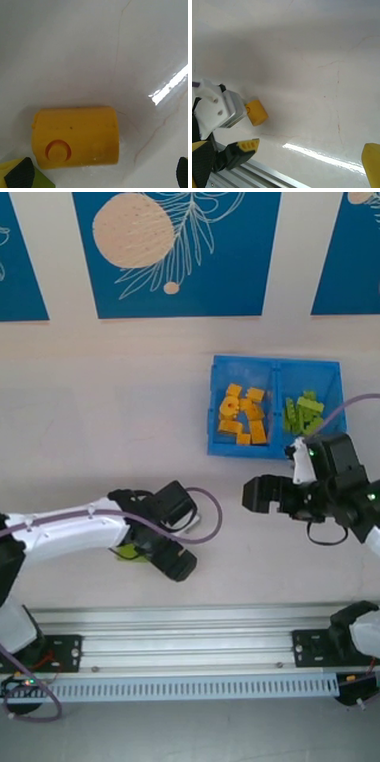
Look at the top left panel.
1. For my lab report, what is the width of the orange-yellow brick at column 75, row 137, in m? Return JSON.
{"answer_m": 0.046}
